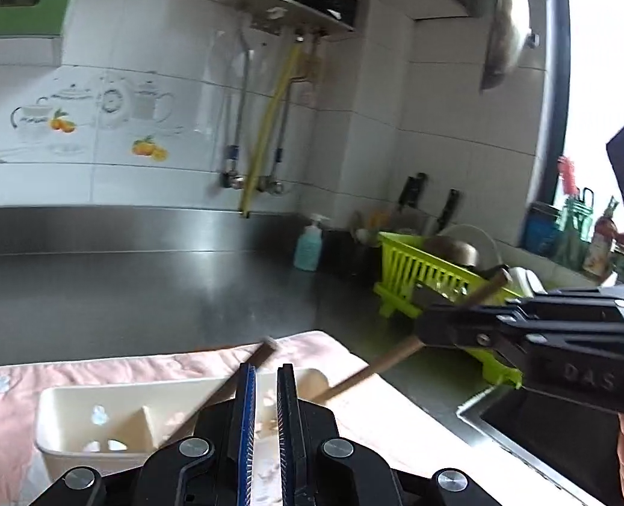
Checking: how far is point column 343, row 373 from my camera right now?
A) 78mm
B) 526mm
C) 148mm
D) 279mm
B

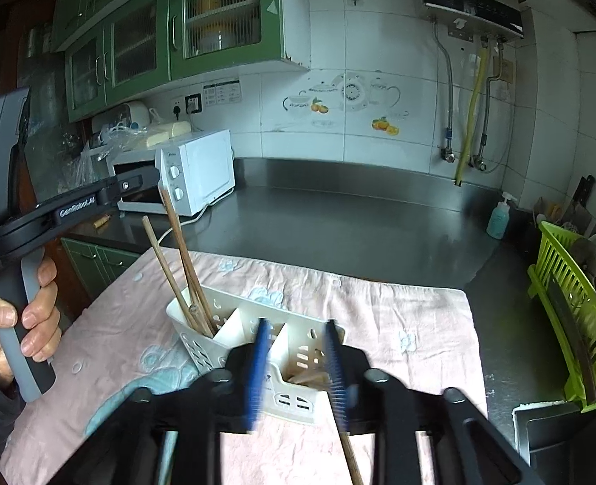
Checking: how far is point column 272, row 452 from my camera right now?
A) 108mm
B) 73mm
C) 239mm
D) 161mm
C

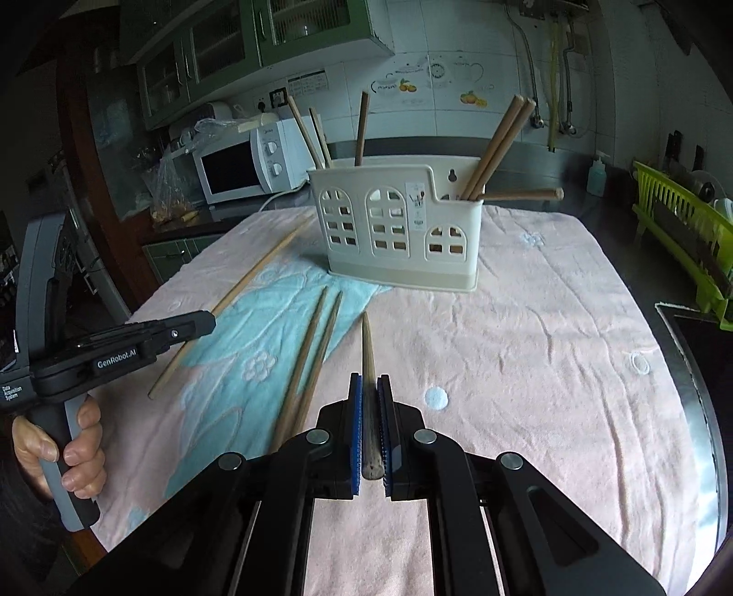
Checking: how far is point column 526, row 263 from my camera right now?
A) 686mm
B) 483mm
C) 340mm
C

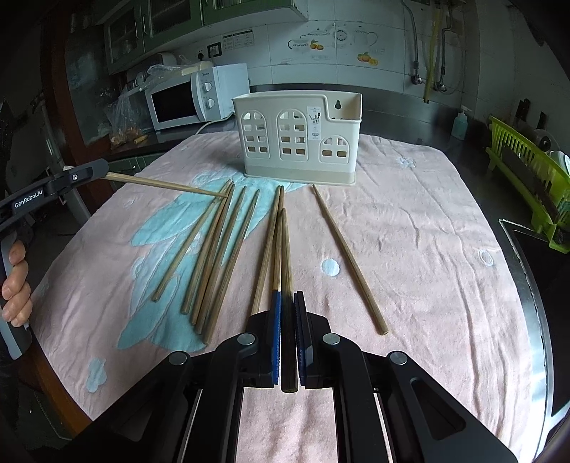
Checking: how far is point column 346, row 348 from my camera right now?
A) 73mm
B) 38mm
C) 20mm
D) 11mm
A

